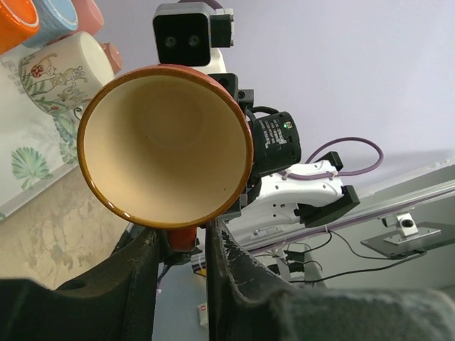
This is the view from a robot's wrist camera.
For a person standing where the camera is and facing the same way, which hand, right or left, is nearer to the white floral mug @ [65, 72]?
left
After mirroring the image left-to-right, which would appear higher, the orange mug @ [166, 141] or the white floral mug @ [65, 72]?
the white floral mug
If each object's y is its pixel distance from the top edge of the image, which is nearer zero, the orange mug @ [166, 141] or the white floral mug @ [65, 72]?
the white floral mug
